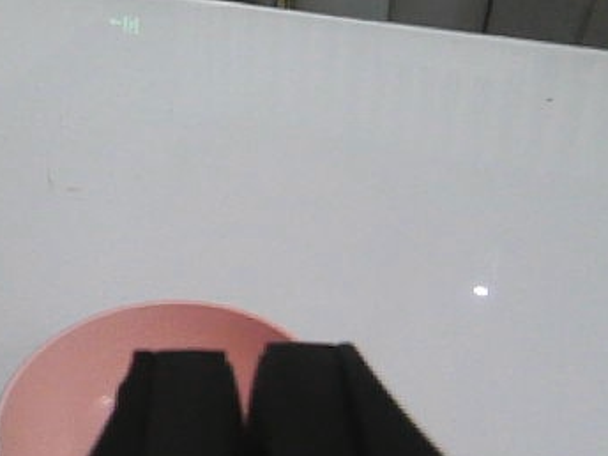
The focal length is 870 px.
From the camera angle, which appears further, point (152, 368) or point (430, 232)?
point (430, 232)

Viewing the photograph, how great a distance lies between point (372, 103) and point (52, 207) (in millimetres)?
294

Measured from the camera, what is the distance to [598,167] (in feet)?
2.183

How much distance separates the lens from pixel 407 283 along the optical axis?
52.7cm

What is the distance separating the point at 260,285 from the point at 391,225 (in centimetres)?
11.1

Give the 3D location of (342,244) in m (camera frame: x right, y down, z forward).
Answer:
(0.024, 0.010, 0.557)

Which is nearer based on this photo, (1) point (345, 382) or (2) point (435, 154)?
(1) point (345, 382)

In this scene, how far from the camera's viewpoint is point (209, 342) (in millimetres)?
411

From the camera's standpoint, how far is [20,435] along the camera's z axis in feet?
1.133

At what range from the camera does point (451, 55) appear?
2.714ft

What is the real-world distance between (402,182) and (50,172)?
249 millimetres

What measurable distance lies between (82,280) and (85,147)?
16.4 cm

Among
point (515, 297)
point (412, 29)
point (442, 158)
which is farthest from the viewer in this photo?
point (412, 29)

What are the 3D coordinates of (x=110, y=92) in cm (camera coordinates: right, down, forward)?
(-16.2, -11.4, 71.6)

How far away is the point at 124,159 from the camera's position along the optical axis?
2.052 feet

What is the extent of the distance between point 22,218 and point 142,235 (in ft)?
0.266

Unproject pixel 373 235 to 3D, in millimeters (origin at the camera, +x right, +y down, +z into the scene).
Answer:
(45, 5, 567)

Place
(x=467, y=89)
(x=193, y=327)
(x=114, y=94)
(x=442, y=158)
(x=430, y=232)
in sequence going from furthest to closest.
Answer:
(x=467, y=89) > (x=114, y=94) > (x=442, y=158) > (x=430, y=232) > (x=193, y=327)

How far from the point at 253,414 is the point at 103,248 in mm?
446

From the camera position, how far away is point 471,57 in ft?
2.708

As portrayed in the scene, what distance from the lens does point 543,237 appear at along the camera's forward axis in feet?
1.905

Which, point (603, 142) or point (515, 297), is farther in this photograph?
point (603, 142)

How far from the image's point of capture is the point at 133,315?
40.1 cm
